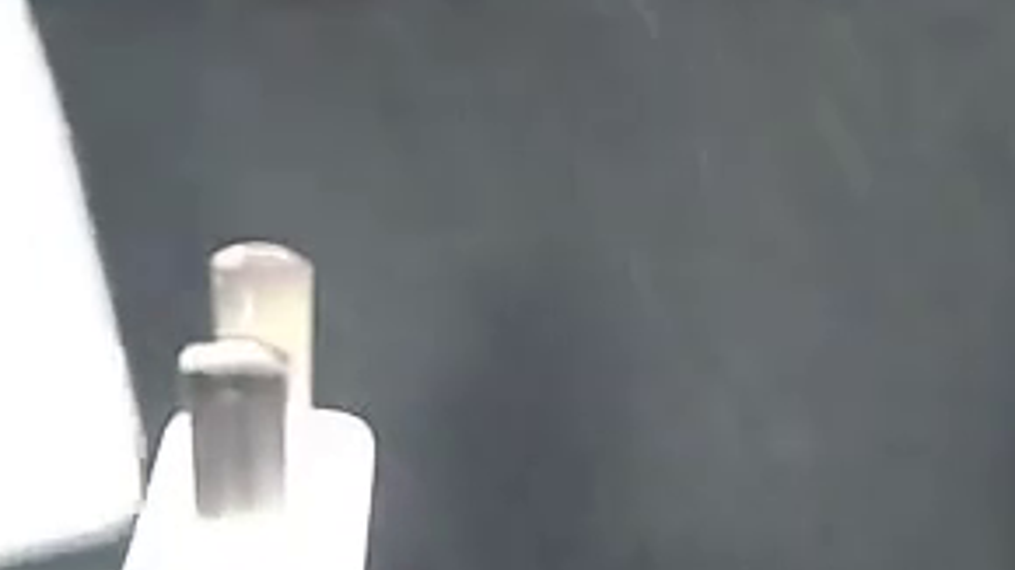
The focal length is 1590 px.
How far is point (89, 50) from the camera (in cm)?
13.7
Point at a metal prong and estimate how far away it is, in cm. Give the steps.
Position in the image: (236, 379)
Edge pixels: (232, 337), (232, 515)
Size in the image = 515 - 337 = 178 px
Real size ≈ 1.3 cm
Distance from the camera = focal length * real size / size in the image = 1590 * 1.3 / 178 = 11.6 cm
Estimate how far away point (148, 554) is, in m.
0.123
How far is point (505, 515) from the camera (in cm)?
15.0
